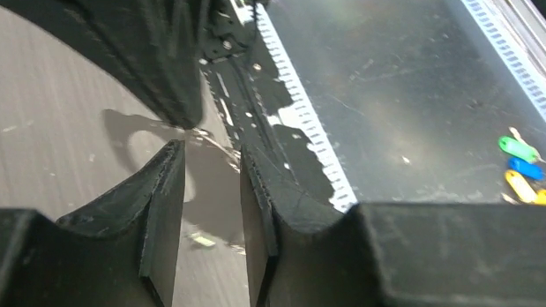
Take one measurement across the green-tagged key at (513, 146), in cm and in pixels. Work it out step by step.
Actual span ≈ 5.9 cm
Edges: (498, 140), (537, 157)
Span in pixels = √((537 − 498)² + (157 − 140)²) = 43 px
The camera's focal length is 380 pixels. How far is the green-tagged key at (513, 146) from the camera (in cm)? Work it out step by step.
Depth = focal length × actual span ÷ span in pixels = 380 × 5.9 ÷ 43 = 52.1 cm
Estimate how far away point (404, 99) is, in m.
0.56
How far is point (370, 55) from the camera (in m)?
0.58
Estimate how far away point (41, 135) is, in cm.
49.1
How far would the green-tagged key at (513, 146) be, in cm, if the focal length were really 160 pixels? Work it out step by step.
Depth = focal length × actual span ÷ span in pixels = 160 × 5.9 ÷ 43 = 22.0 cm
